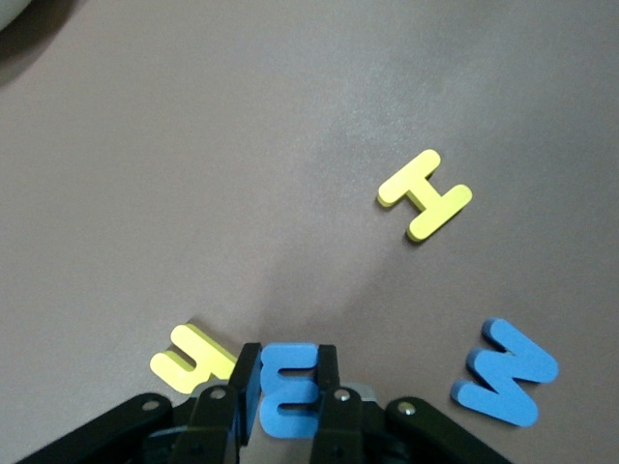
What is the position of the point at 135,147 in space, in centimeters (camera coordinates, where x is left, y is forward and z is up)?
(8.4, 17.7, 4.2)

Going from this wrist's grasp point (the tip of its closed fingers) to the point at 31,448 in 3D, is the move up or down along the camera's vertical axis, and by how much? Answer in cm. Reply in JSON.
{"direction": "down", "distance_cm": 3.0}

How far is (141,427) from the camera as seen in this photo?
4.09 inches

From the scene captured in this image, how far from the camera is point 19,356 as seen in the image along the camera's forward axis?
0.17m

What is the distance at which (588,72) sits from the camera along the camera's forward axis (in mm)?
173

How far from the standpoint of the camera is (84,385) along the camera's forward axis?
16.4 cm

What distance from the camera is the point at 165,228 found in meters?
0.17

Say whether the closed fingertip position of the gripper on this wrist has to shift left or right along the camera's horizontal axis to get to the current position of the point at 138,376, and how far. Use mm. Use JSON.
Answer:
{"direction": "left", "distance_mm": 66}

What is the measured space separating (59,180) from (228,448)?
0.15 metres

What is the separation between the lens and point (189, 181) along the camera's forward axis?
0.570 feet

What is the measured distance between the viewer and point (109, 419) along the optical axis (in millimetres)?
109

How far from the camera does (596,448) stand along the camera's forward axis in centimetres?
15.3

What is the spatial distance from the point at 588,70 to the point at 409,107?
85 millimetres

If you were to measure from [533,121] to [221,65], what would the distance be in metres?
0.15

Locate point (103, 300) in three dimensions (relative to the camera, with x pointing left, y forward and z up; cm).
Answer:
(9.4, 16.8, -2.9)

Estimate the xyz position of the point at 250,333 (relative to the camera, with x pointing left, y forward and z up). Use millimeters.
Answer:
(27, 164, -43)

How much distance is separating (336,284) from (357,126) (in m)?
0.07

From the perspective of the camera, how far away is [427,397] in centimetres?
15.8

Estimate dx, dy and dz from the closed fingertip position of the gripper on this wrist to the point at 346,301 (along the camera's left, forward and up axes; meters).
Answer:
(-0.025, 0.000, 0.034)

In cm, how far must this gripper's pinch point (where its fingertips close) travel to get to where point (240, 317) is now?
3.4

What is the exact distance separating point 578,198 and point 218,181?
0.534ft

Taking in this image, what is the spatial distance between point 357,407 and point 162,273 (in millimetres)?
104
